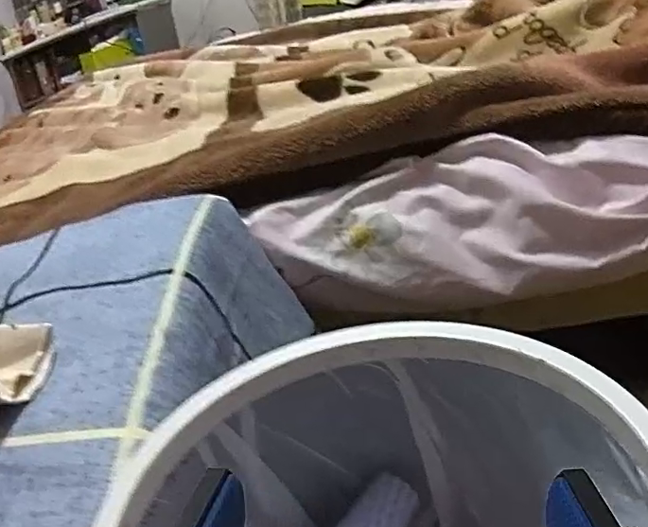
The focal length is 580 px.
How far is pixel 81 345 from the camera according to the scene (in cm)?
34.7

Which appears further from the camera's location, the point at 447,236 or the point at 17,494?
the point at 447,236

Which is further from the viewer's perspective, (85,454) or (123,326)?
(123,326)

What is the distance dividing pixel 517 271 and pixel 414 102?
0.691ft

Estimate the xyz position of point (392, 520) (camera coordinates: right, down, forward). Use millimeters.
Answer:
(36, 141, 298)

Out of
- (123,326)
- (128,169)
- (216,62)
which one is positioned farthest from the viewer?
(216,62)

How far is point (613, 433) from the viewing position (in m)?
0.212

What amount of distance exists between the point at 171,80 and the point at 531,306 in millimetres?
981

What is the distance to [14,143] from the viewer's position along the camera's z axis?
3.755 ft

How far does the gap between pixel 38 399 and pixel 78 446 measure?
6.1 cm

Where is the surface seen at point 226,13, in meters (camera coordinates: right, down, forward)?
(-0.480, -1.191, 2.574)

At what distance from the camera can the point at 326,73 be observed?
0.988 metres

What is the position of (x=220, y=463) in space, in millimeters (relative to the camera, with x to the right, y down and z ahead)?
(-52, 95, 269)

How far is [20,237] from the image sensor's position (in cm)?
68.8

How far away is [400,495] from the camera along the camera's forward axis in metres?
0.306

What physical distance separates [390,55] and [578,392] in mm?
881

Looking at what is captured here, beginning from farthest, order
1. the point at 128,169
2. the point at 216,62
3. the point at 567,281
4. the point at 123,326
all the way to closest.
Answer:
the point at 216,62 → the point at 128,169 → the point at 567,281 → the point at 123,326

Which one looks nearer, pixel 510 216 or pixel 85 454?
pixel 85 454

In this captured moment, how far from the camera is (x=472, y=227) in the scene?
1.880 feet

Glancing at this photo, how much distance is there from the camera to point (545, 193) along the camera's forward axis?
1.819ft

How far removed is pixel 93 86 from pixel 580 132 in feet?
4.478

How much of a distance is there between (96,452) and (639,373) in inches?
33.80

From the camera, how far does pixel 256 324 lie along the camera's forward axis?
1.516ft
